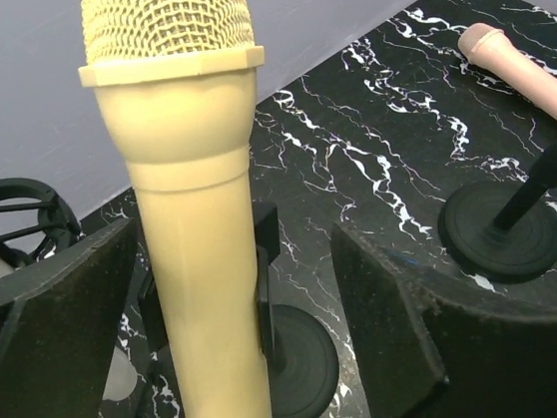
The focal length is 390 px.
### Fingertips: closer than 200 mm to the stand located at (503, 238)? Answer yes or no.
No.

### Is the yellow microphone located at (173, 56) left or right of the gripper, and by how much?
1.4 cm left to line up with the yellow microphone located at (173, 56).

